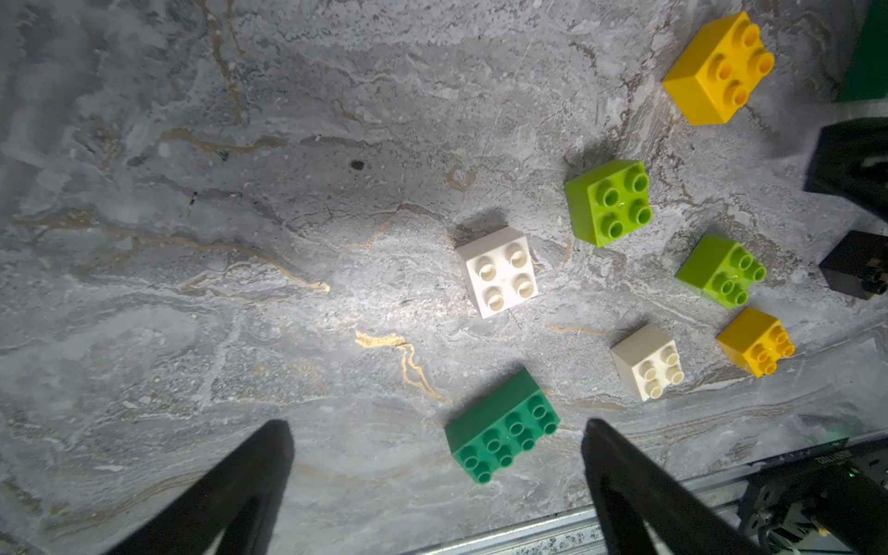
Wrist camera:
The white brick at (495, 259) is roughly 3.3 cm across.
